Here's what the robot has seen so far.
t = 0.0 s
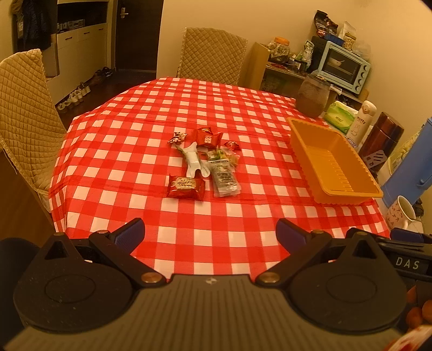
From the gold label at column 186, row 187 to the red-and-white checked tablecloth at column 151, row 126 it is 22.8 centimetres.
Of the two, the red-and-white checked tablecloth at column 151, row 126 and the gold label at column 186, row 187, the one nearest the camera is the gold label.
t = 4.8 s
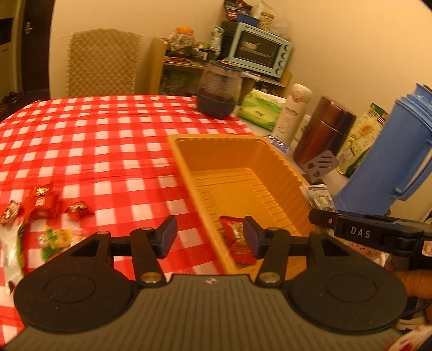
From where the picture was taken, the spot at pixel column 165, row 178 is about 33.9 centimetres away.
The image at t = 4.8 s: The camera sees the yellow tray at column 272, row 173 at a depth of 37.9 centimetres.
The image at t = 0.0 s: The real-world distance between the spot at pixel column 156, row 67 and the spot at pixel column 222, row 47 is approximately 206.1 centimetres.
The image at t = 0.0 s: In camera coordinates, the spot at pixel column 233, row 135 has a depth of 51.0 centimetres.
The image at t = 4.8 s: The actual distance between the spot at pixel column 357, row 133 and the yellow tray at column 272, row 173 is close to 42.6 centimetres.
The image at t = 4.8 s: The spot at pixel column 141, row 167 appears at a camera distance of 34.6 centimetres.
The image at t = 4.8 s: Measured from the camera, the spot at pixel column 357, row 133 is 53.8 centimetres away.
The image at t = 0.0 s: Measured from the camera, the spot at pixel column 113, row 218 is 28.9 centimetres away.
